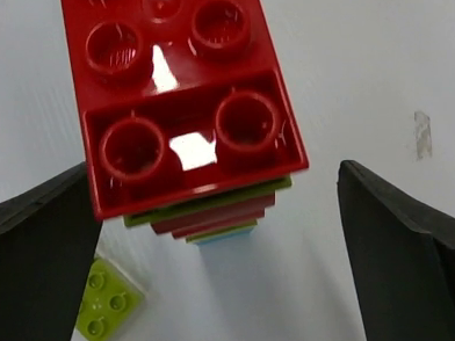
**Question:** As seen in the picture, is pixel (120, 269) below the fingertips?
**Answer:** Yes.

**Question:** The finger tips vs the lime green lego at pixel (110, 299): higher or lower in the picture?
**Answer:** In the picture, the finger tips appear higher than the lime green lego at pixel (110, 299).

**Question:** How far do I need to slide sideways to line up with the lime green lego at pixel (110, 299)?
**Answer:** 0.061m left, more or less.

